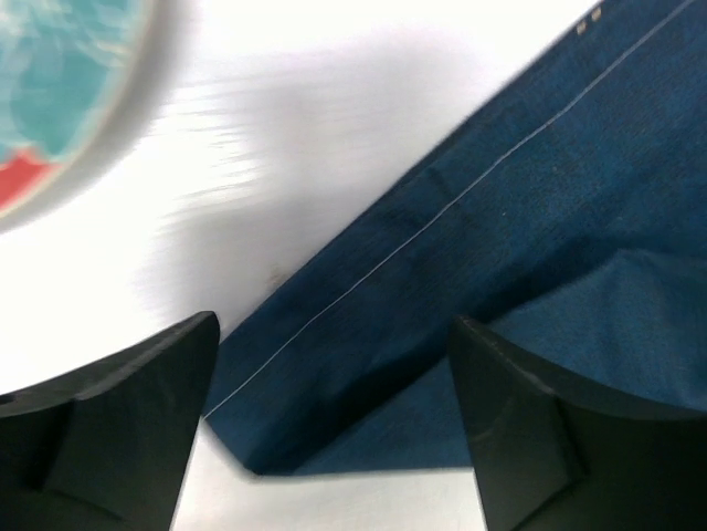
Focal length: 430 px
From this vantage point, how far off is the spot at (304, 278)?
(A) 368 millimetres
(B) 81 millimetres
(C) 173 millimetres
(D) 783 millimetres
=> C
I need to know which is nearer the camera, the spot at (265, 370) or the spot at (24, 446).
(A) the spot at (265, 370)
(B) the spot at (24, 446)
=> B
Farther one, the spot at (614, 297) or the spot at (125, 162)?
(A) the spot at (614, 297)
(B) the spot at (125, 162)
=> A
